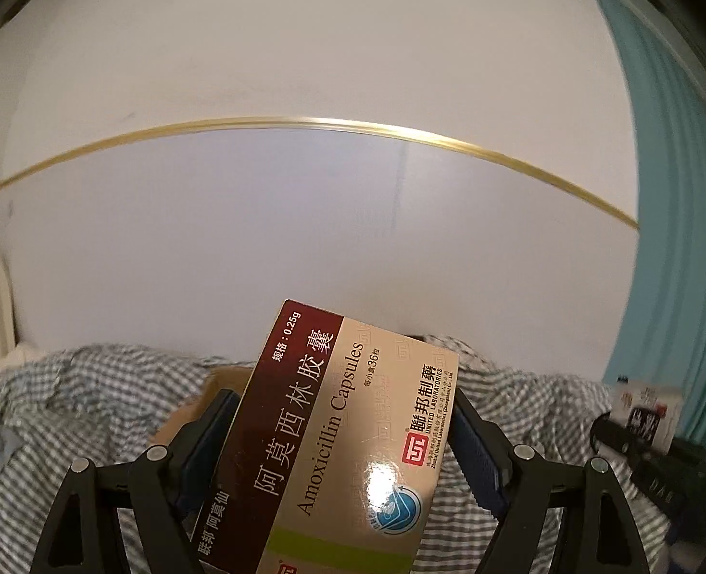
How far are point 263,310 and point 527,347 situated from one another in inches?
22.90

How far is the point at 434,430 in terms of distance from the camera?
0.291 ft

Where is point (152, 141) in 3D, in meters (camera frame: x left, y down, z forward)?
(0.404, -0.313, 0.454)

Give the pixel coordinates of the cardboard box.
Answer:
(197, 408)

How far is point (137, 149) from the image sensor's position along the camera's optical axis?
45.4cm

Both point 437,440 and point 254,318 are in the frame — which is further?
point 254,318

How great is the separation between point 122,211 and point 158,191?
10.7cm

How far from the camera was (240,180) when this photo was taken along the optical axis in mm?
489

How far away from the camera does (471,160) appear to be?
496 millimetres

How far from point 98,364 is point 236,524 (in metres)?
0.518

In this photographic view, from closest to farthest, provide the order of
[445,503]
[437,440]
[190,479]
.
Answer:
[190,479], [437,440], [445,503]

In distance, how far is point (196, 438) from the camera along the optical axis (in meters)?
0.070

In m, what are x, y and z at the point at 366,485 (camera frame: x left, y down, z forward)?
(-0.005, 0.059, 0.075)

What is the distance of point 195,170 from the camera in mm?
477

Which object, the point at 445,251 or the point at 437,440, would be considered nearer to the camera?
the point at 437,440

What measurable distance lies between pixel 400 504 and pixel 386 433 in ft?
0.081

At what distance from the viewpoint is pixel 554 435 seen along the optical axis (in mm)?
439

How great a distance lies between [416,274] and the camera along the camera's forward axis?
54.3 centimetres
